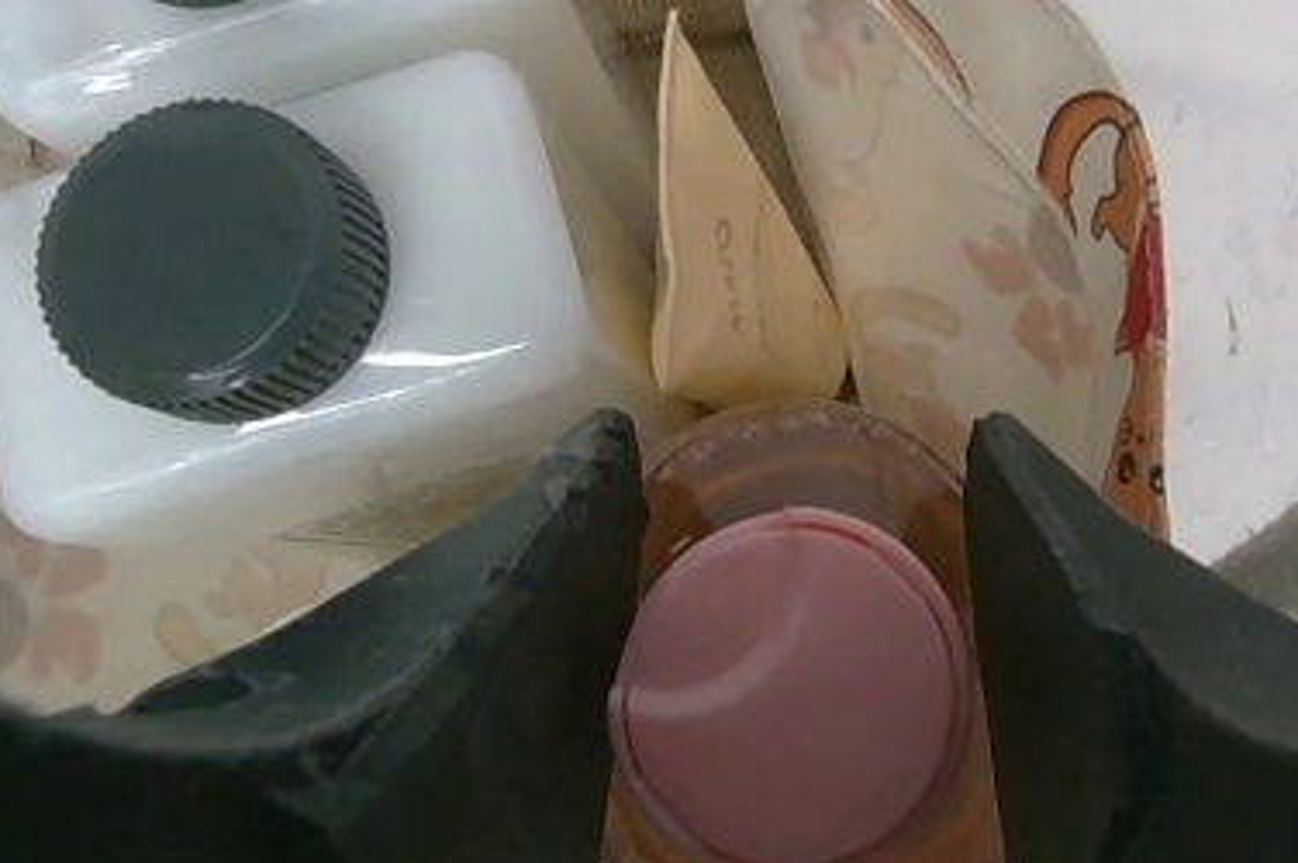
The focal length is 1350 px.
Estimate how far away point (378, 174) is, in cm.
16.1
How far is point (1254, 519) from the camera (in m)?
0.308
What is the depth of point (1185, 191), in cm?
32.6
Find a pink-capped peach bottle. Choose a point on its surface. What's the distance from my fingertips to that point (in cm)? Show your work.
Where the fingertips would meet: pixel (804, 445), depth ≈ 14.9 cm
Pink-capped peach bottle: pixel (806, 830), depth ≈ 11.3 cm
Ahead = object depth − fingertip depth = 11.3 − 14.9 = -3.6 cm
Right of the fingertips ≈ 0.1 cm
Down from the fingertips ≈ 2.8 cm
Straight-line distance = √(ahead² + right² + down²) = √((-3.6)² + 0.1² + 2.8²) = 4.6 cm
